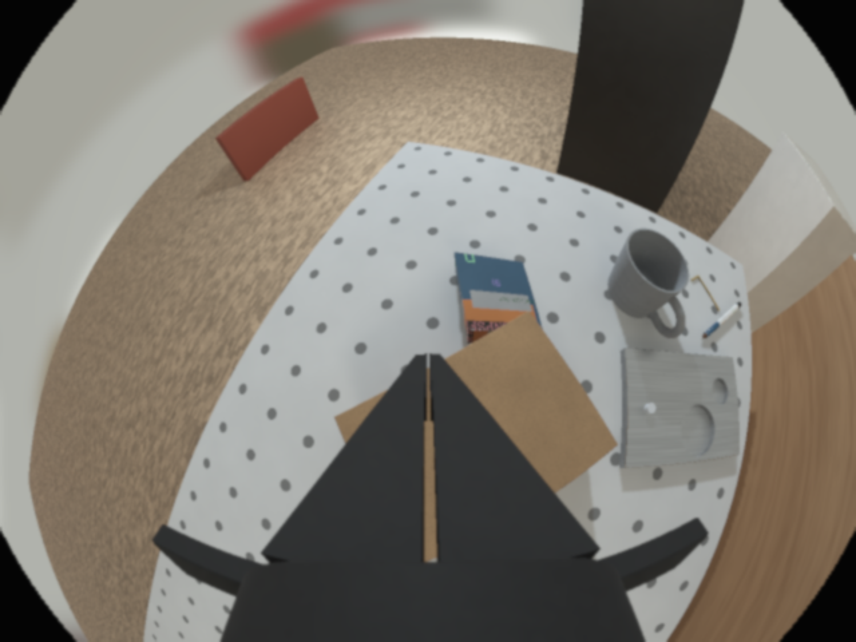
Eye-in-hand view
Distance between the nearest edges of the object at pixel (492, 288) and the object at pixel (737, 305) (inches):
7.7 inches
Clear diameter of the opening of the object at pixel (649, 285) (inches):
2.7 inches
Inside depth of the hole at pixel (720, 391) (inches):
0.2 inches
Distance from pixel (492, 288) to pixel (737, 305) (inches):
13.3 inches
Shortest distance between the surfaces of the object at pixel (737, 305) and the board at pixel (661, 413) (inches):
0.8 inches
